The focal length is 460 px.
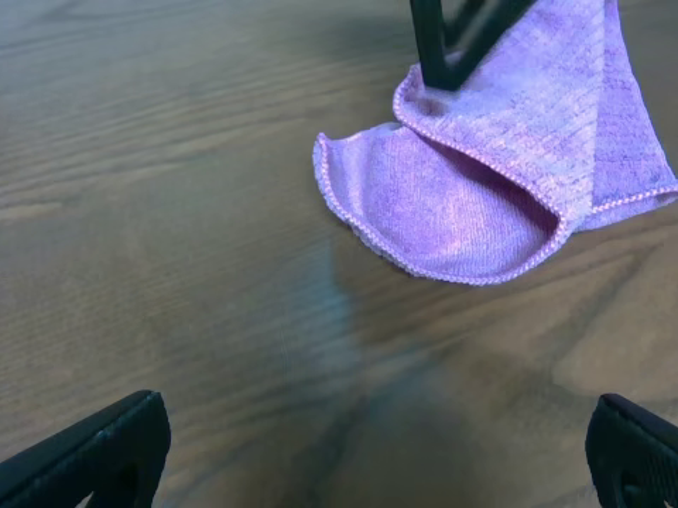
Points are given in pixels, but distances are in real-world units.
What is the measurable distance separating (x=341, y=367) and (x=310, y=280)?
50 millimetres

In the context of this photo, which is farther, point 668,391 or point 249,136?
point 249,136

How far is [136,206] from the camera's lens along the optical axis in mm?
279

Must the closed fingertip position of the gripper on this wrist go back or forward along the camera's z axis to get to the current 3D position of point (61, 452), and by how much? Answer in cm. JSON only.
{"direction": "back", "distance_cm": 2.6}

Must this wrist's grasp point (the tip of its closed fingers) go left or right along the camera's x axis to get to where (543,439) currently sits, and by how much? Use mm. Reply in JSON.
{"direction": "right", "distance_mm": 76}

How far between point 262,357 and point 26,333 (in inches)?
4.79

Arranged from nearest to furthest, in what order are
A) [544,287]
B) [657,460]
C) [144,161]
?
[657,460]
[544,287]
[144,161]

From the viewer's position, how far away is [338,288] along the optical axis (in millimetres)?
231

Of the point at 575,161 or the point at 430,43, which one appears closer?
the point at 430,43

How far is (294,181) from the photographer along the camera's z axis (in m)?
0.276

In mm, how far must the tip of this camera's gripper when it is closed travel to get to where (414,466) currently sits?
102

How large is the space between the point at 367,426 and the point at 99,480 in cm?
13.0

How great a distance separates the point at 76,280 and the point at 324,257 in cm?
13.2

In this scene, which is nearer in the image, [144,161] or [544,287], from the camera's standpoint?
[544,287]

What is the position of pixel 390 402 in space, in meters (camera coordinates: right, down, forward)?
(0.022, 0.064, 0.196)

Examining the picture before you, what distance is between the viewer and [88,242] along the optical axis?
26.7 cm

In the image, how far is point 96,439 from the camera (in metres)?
0.076

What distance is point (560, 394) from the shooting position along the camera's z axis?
188mm

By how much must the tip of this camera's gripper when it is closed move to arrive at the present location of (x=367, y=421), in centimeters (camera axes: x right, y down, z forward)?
(0.6, 3.7, 9.8)

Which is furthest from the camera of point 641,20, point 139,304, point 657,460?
point 641,20

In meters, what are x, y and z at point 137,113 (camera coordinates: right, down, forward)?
(-0.140, -0.098, 0.330)

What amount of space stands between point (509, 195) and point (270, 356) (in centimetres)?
15.1

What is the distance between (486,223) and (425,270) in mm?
44

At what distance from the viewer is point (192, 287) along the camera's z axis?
24.2 cm

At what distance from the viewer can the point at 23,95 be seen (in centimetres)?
35.8

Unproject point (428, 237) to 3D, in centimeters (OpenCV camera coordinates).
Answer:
(4.8, -0.9, 24.0)

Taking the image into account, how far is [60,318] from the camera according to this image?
24.0 cm
